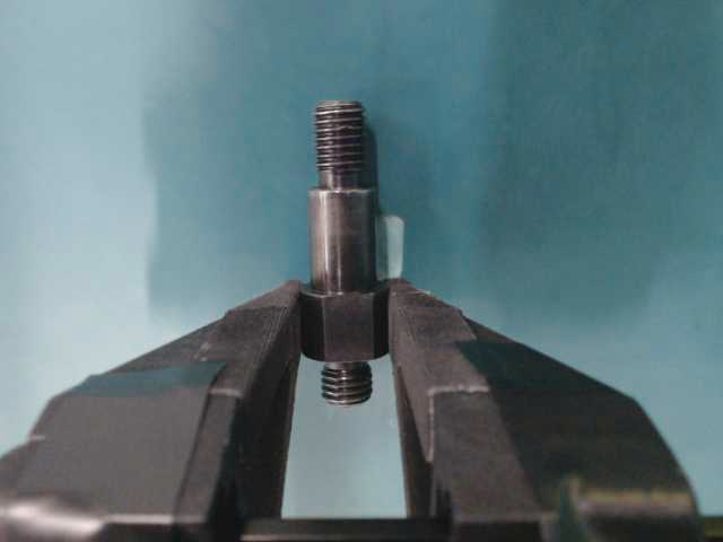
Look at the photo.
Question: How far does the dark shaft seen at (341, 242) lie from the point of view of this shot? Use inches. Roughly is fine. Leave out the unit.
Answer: 6

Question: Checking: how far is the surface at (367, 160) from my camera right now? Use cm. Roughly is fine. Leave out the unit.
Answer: 16

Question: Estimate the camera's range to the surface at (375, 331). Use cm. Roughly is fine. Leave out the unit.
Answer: 16

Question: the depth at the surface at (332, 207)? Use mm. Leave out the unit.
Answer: 155

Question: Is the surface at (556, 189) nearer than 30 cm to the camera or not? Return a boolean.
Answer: True

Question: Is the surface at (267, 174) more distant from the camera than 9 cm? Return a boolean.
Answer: True

